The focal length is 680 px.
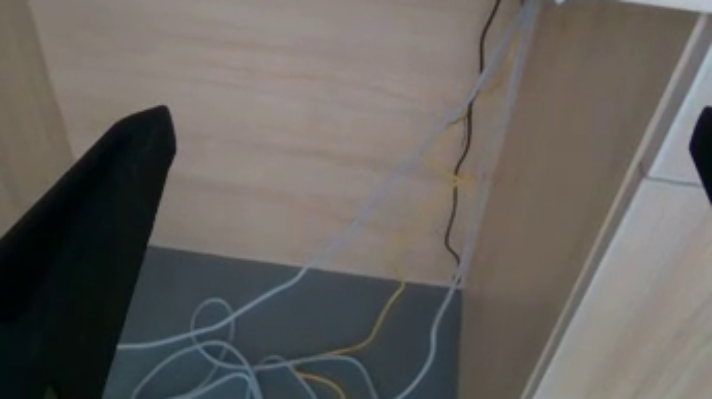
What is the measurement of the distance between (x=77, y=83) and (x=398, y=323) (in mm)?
701

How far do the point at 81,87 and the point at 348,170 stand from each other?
45.8cm

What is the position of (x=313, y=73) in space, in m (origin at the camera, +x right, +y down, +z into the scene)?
(-0.063, -0.194, 1.043)

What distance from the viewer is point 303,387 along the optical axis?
4.035ft

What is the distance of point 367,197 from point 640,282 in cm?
69.5

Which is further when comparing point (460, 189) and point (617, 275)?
point (460, 189)

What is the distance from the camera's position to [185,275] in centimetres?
136.4

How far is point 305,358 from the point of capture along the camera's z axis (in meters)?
1.26

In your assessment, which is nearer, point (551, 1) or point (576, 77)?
point (576, 77)

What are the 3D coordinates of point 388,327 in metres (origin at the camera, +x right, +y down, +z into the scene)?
(0.063, 0.239, 1.294)

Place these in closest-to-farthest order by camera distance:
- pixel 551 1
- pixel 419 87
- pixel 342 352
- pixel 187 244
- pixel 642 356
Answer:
1. pixel 642 356
2. pixel 551 1
3. pixel 419 87
4. pixel 342 352
5. pixel 187 244

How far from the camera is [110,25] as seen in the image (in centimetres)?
102.8

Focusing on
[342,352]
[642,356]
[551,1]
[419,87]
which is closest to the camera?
[642,356]

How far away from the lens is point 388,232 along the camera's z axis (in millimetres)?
1262

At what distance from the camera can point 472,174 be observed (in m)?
1.12

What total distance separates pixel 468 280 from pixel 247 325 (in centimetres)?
41.9

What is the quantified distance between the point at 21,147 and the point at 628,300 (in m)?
0.92

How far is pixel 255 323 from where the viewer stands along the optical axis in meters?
1.30

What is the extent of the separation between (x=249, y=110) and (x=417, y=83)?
0.922 ft

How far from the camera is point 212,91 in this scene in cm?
109.4

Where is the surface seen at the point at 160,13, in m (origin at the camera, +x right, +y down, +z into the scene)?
(-0.286, -0.274, 1.001)

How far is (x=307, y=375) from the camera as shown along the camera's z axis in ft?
4.08

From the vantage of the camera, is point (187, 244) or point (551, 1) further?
point (187, 244)
